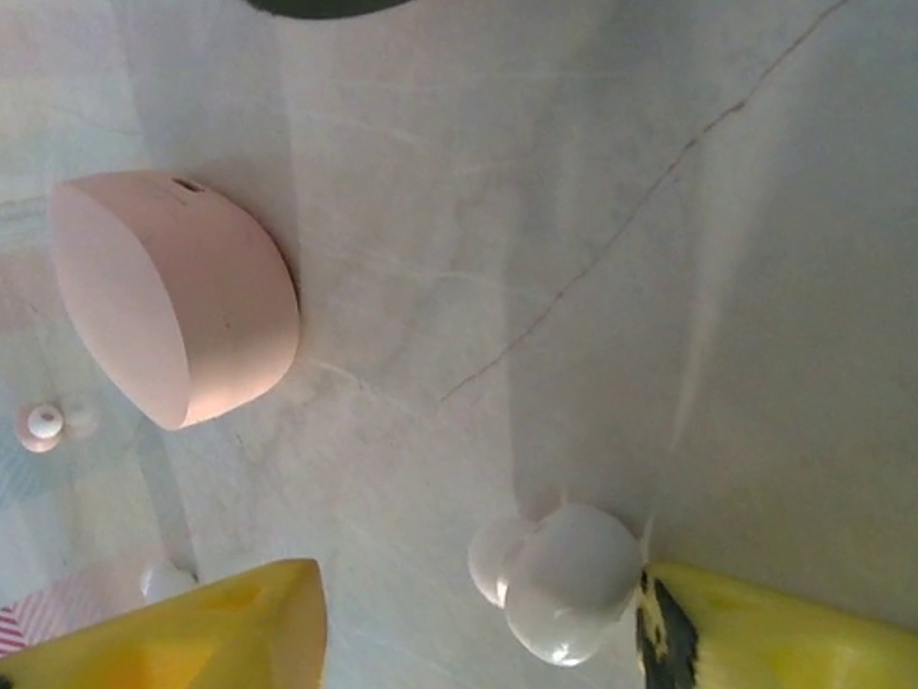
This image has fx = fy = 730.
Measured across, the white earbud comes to 0.7 inches.
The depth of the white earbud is 3.4 inches.
